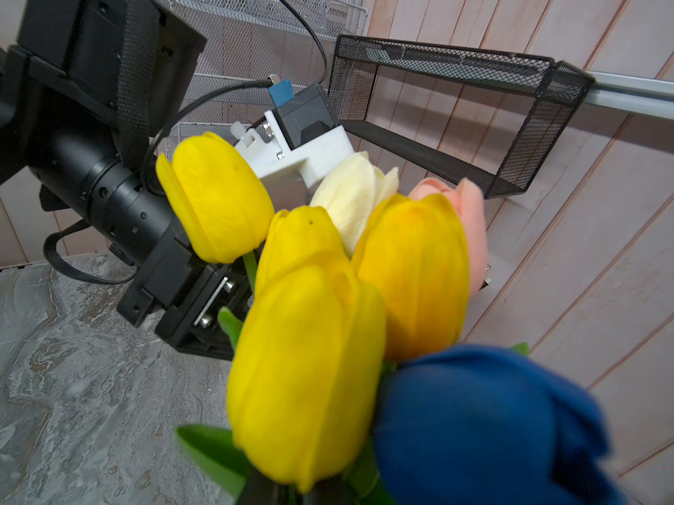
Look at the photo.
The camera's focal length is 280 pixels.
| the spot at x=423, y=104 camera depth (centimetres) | 56.6 |
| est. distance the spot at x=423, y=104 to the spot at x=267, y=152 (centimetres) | 50.1 |
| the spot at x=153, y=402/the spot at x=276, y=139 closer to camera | spot at x=276, y=139 |
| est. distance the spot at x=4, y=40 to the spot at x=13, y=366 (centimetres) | 42.6 |
